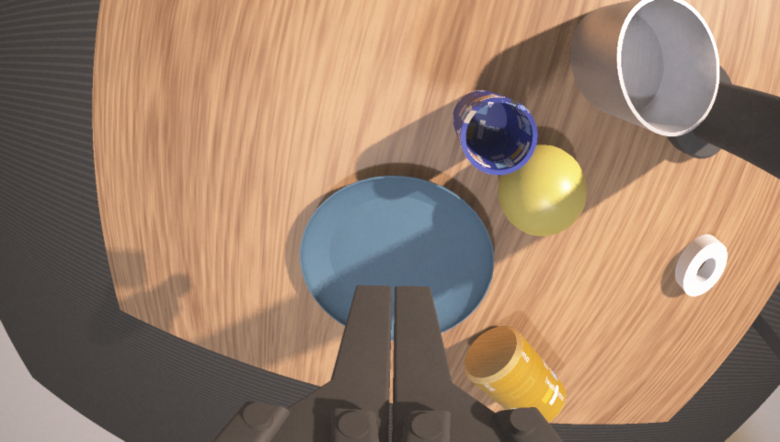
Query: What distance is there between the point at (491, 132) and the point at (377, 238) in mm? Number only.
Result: 129
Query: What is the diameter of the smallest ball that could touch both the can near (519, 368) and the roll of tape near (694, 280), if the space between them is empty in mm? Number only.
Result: 174
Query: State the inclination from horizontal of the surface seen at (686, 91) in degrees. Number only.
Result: 90
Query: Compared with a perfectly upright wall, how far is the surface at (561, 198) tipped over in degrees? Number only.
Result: 78
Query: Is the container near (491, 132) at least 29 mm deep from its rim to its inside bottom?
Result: yep
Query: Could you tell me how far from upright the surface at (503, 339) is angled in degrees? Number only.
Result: 0
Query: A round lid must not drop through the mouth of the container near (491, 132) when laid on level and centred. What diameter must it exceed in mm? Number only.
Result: 41
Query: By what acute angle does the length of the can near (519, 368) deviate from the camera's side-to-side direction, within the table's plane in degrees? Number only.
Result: 49
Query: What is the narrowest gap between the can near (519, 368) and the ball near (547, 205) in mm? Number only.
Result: 112
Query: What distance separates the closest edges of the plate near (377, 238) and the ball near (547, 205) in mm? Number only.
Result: 20
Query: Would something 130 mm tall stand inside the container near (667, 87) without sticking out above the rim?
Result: nope
